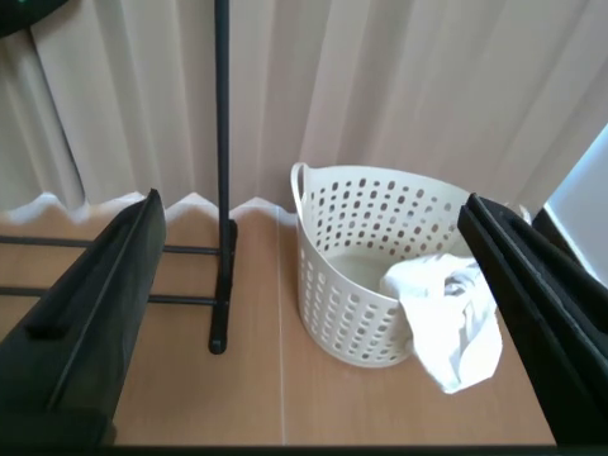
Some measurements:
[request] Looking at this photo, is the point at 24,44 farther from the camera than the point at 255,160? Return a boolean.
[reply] False
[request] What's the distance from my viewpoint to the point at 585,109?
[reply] Approx. 108.3 centimetres.
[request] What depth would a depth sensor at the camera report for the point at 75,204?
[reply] Approx. 114.0 centimetres.
